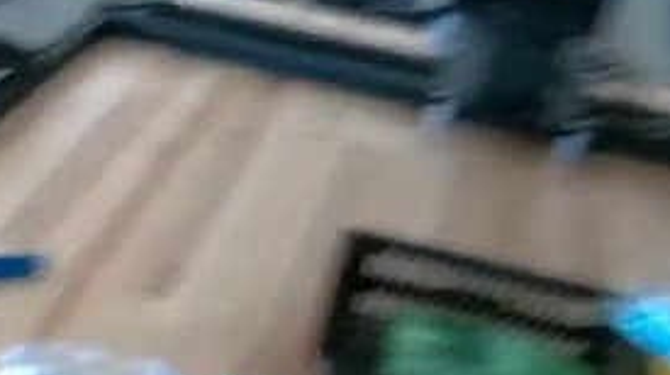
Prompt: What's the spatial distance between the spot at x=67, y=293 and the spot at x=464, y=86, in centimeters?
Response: roughly 40.7 centimeters

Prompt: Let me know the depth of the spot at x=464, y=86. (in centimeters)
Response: The camera is 70.8 centimeters from the spot at x=464, y=86.

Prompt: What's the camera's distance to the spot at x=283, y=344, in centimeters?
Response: That's 42.5 centimeters.

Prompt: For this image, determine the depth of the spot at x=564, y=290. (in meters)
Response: It's 0.435 meters away.

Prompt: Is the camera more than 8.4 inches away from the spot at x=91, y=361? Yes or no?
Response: Yes.

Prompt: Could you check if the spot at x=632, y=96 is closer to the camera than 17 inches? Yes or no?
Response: No.

